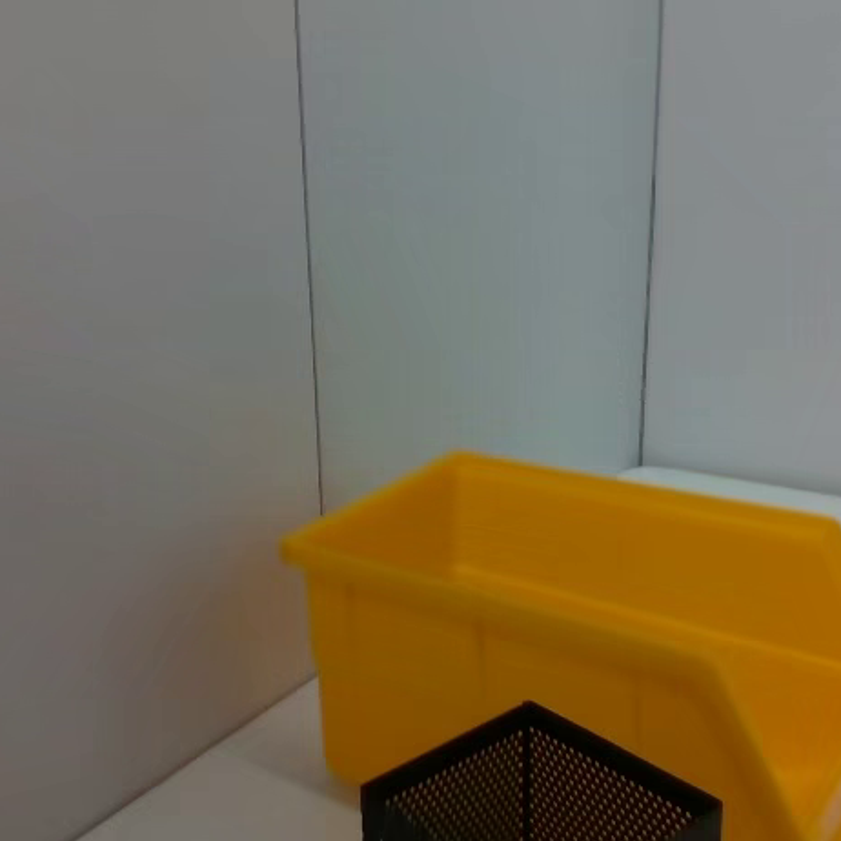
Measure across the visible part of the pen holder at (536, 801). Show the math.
Actual size ≈ 9.2 cm
Edge pixels: (363, 788), (696, 788)
Size in pixels = 696 - 363 = 333 px
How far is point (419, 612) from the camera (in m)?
0.44
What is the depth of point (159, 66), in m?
0.45
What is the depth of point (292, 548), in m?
0.46
